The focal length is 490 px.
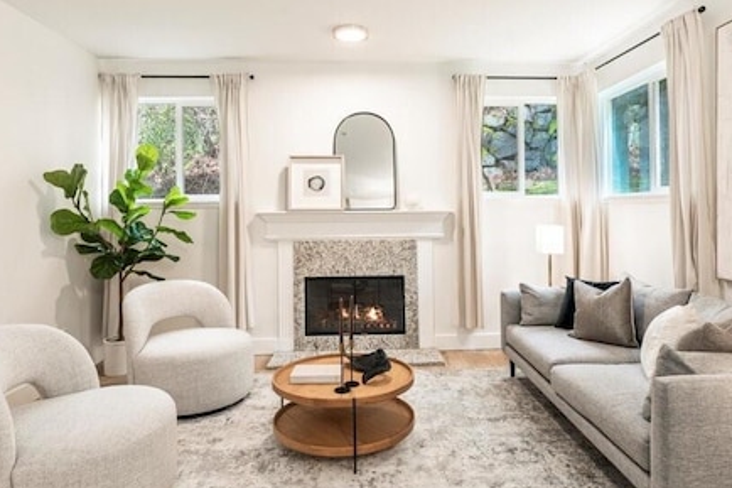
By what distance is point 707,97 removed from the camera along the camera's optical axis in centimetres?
302

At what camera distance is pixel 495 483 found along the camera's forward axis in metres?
2.39

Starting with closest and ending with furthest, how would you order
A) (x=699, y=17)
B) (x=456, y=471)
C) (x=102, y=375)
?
1. (x=456, y=471)
2. (x=699, y=17)
3. (x=102, y=375)

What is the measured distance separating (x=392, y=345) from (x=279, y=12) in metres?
3.06

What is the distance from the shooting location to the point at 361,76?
4.72 metres

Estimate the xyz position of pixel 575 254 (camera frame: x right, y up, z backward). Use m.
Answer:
(2.03, -0.09, -4.68)

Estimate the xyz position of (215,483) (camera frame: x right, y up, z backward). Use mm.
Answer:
(-735, -1169, -2475)

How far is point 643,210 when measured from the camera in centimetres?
386

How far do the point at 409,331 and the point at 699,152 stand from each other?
2.81 meters

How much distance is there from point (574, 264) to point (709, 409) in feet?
10.0

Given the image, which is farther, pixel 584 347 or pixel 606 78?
pixel 606 78

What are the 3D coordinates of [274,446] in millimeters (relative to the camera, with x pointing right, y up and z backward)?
(-517, -1144, -2849)

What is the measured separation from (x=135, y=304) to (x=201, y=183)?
1.76 metres

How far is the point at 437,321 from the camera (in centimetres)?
483

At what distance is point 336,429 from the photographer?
276cm

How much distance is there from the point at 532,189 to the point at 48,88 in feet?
14.2

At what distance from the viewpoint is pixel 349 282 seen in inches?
187

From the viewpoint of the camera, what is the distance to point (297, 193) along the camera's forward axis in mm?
4659

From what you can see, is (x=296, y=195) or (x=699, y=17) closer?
(x=699, y=17)

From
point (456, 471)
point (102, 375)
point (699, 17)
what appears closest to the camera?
point (456, 471)

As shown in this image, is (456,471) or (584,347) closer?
(456,471)

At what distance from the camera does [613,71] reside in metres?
4.16

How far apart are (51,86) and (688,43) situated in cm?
468
